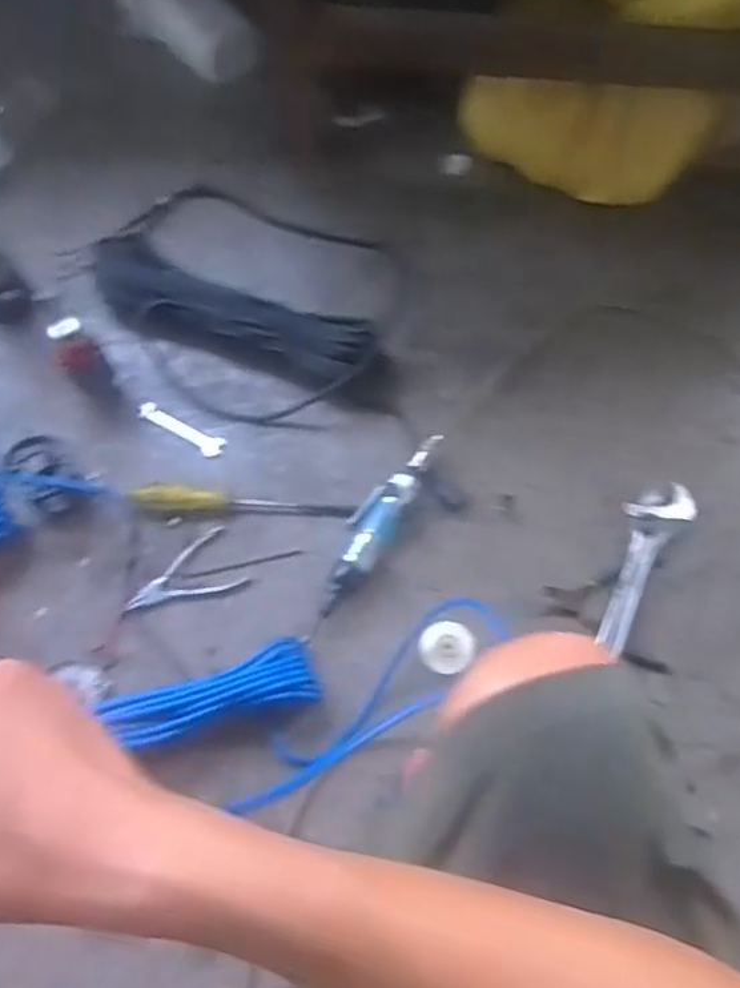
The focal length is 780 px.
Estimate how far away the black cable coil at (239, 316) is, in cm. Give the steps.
Edges: (91, 250), (381, 250)
Physical size across the view ≈ 37.0 cm
Apparent size = 381 − 91 = 290 px
Depth = focal length × physical size ÷ apparent size = 780 × 37.0 ÷ 290 = 99.5 cm
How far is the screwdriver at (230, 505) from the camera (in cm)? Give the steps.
Edges: (133, 507), (352, 507)
Physical size across the view ≈ 25.3 cm
Apparent size = 352 − 133 = 219 px
Depth = focal length × physical size ÷ apparent size = 780 × 25.3 ÷ 219 = 90.1 cm
